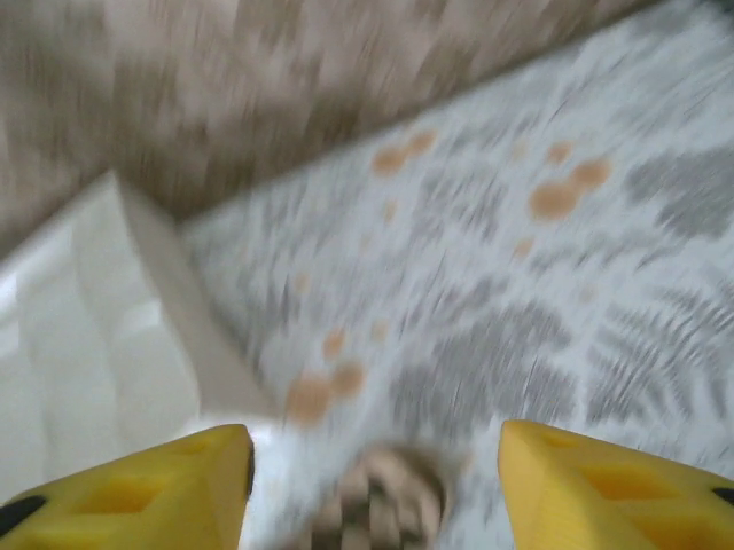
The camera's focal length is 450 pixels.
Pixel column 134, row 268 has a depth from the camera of 16.2in.
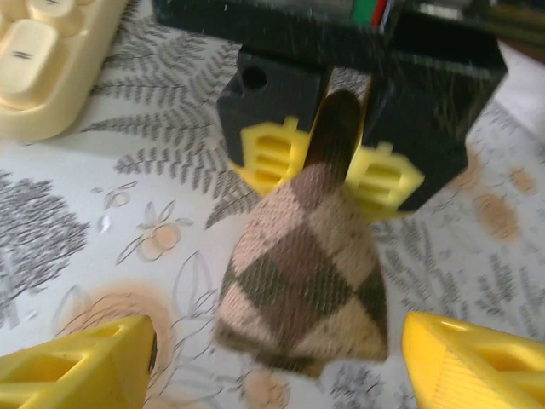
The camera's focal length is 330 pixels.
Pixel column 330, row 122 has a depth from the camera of 4.2in.
